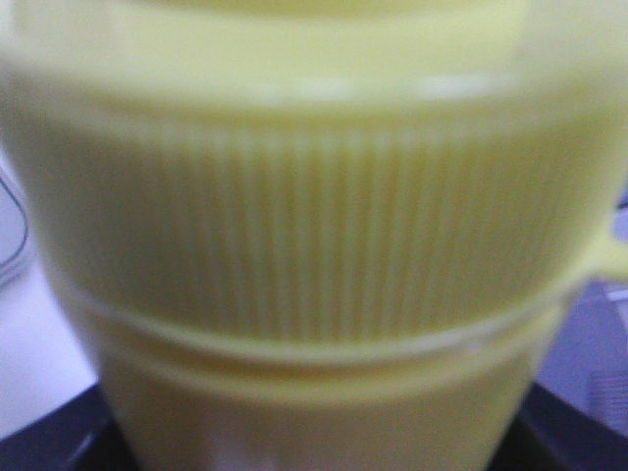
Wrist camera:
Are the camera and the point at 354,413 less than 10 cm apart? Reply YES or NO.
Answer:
YES
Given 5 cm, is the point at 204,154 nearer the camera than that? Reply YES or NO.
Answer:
NO
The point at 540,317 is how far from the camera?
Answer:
16.8 cm
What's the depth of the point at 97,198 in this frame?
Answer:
8.8 cm
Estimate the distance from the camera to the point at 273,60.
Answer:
11.6 cm
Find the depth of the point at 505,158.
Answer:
9.7 cm
